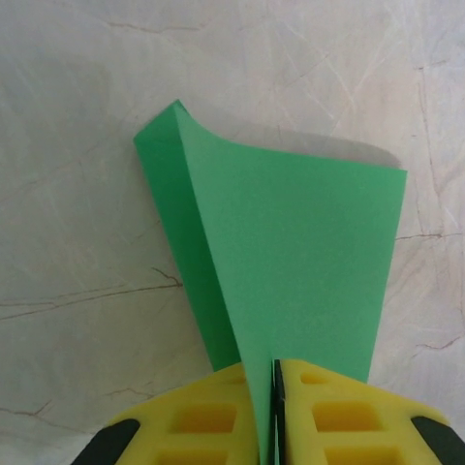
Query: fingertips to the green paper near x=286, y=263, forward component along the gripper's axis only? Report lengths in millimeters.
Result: Estimated 21 millimeters.
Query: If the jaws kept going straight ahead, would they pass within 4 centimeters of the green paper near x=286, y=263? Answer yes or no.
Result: Yes
